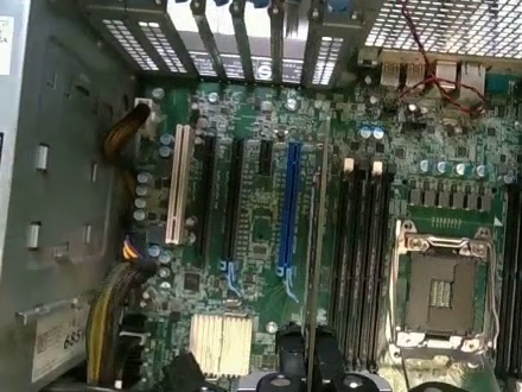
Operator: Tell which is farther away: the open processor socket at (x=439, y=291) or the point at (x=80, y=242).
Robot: the open processor socket at (x=439, y=291)
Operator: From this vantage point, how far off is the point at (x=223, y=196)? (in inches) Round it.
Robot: approximately 14 inches
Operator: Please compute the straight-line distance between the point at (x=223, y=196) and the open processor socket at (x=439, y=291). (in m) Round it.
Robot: approximately 0.17 meters
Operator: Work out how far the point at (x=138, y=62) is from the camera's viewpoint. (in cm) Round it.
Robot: approximately 33 centimeters
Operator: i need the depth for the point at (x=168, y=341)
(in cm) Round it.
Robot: approximately 34 centimeters
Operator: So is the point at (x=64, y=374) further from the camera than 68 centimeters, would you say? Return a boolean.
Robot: false
